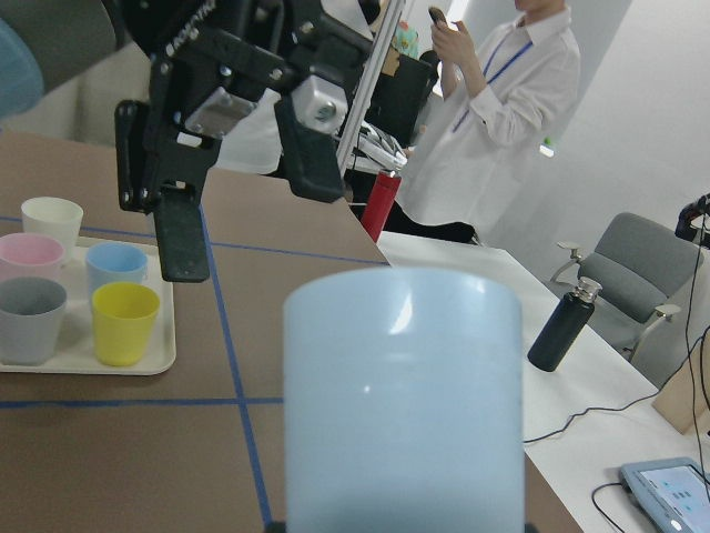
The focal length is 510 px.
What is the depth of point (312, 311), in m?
0.13
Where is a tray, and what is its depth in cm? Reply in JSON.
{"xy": [74, 358], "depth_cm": 62.1}
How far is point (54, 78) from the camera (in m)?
0.29
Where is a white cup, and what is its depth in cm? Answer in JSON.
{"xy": [48, 215], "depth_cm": 75.3}
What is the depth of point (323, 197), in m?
0.24
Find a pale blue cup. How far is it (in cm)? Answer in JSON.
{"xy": [403, 358], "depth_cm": 11.7}
